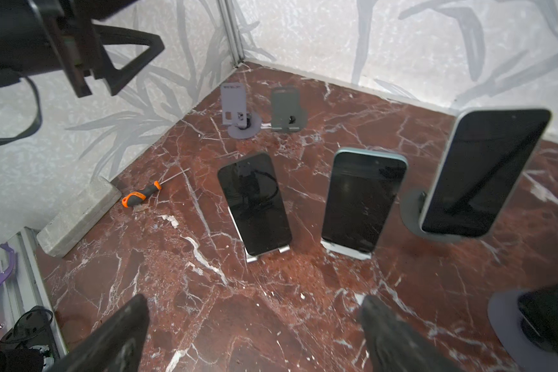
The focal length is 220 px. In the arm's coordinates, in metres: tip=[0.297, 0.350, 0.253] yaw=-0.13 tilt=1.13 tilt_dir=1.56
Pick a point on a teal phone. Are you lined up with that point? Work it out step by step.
Teal phone: pixel (363, 200)
Spot straight below the gripper: (296, 340)
Gap right in the picture ≈ 0.100 m
Gap up in the picture ≈ 0.121 m
Picture right, in the arm's axes = (cos(yaw), sin(yaw)) = (cos(-0.13), sin(-0.13)) = (0.992, -0.130)
Picture up, in the arm's axes = (-sin(yaw), cos(yaw)) = (0.130, 0.992)
Move = gap right * picture right + gap up * picture up = 0.100 * (0.992, -0.130) + 0.121 * (0.130, 0.992) = (0.115, 0.107) m
New position = tip + move = (0.297, 0.350) + (0.115, 0.107) = (0.412, 0.457) m
Length of the move = sqrt(0.115^2 + 0.107^2) = 0.157 m
Lined up (within 0.02 m)? 0.157 >= 0.02, so no
